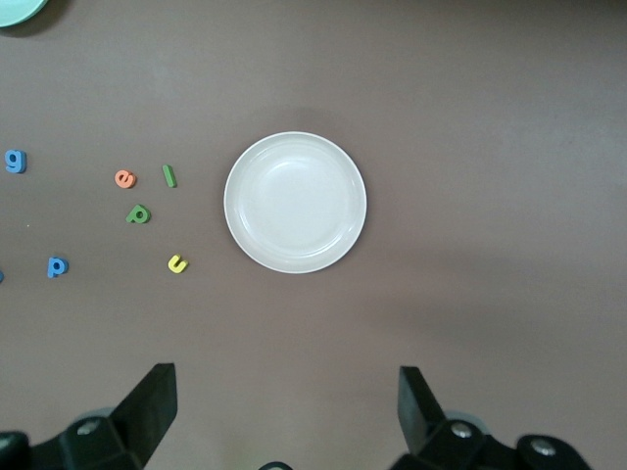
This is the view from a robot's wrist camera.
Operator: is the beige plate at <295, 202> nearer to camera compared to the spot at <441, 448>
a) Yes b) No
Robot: b
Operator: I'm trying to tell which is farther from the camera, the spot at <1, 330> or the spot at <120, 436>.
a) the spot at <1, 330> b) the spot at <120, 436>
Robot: a
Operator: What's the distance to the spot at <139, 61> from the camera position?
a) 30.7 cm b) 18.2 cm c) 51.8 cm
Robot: c
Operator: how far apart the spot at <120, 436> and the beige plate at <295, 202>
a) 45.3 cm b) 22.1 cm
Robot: a
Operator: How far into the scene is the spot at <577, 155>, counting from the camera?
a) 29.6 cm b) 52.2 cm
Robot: b
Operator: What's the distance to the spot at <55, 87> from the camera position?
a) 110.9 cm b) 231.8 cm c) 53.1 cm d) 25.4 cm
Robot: c
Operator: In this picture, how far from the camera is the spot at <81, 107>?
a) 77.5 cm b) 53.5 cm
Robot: b
